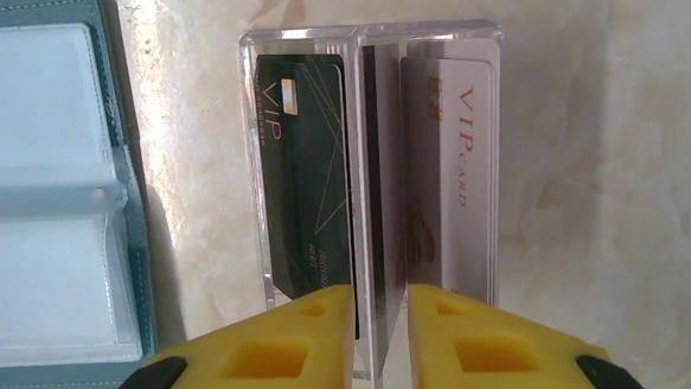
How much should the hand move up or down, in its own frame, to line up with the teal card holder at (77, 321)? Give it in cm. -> Move 6.8cm down.
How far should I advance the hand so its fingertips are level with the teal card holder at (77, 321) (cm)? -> It's 5.8cm.
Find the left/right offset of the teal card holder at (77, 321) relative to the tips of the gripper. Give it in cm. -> 11.5cm left, approximately.
